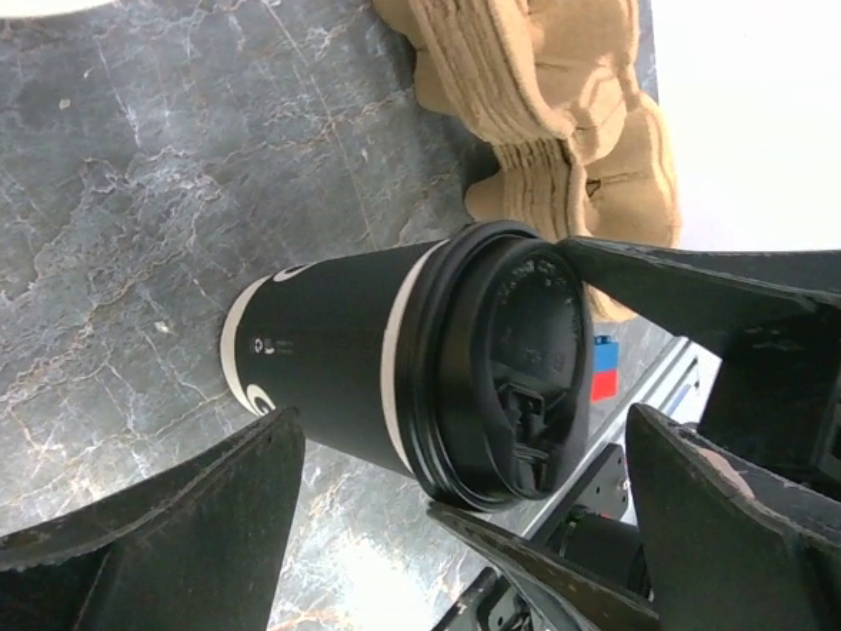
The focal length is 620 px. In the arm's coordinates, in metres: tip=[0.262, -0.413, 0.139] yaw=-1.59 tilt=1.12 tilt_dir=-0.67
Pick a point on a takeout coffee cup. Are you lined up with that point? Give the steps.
Takeout coffee cup: pixel (326, 359)
Where the gripper would land if lowered vertically: (401, 412)
Gap right in the picture ≈ 0.002 m
Gap up in the picture ≈ 0.012 m
Picture right, in the arm's axes = (cos(yaw), sin(yaw)) = (cos(-1.59), sin(-1.59)) = (-0.019, -1.000)
Picture up, in the arm's axes = (-sin(yaw), cos(yaw)) = (1.000, -0.019)
Move = gap right × picture right + gap up × picture up = 0.002 × (-0.019, -1.000) + 0.012 × (1.000, -0.019) = (0.012, -0.002) m
Goal = tip + move = (0.262, -0.413) + (0.012, -0.002) = (0.274, -0.415) m
Length of the move = √(0.012² + (-0.002)²) = 0.012 m
Lined up (within 0.02 m)? 0.012 < 0.02, so yes
